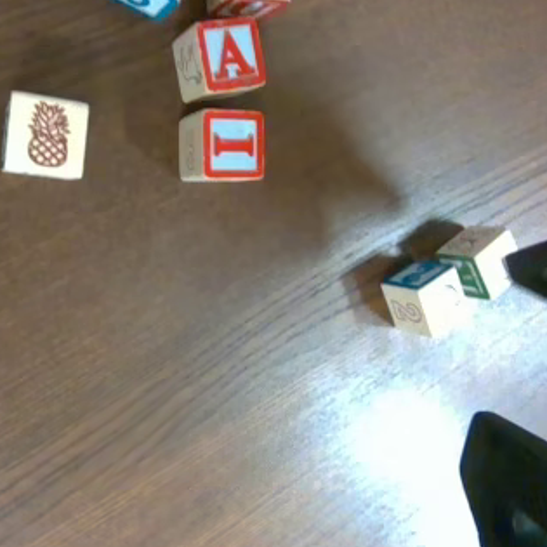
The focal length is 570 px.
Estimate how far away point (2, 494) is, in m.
0.254
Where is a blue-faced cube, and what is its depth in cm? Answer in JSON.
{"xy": [422, 290], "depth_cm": 29.4}
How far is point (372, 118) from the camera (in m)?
0.314
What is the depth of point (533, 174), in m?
0.361
